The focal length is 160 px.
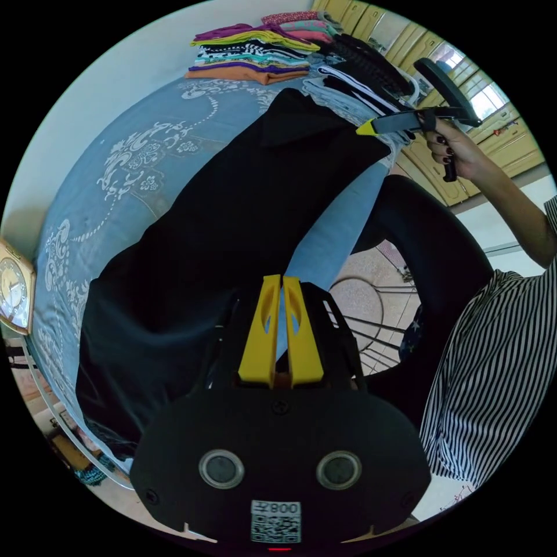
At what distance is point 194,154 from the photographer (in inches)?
10.65

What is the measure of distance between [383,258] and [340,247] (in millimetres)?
930

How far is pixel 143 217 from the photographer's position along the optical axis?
0.250 metres

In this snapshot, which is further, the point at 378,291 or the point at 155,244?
the point at 378,291

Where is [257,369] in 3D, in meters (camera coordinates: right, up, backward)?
(-0.010, -0.036, -0.064)

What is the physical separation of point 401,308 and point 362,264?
1.706ft

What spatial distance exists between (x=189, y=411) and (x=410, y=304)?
1.487 metres

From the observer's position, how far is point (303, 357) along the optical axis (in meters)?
0.070

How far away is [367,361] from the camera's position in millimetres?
1051

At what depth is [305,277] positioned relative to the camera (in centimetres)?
28.3

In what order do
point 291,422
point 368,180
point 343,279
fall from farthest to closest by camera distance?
point 343,279 > point 368,180 > point 291,422

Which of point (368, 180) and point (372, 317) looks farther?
point (372, 317)

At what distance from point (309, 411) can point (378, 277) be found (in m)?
1.163

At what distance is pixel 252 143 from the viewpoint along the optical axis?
0.874 feet

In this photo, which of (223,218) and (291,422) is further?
(223,218)

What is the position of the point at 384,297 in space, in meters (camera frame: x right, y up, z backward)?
(0.733, -0.090, -1.019)

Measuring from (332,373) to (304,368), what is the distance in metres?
0.013

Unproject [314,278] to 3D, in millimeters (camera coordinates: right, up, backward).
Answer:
(61, 10, -289)

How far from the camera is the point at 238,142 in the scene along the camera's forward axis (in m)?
0.266

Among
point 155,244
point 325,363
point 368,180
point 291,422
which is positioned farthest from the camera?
point 368,180

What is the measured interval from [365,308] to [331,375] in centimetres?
108.5

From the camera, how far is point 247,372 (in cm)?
6.3

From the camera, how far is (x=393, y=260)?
1007mm
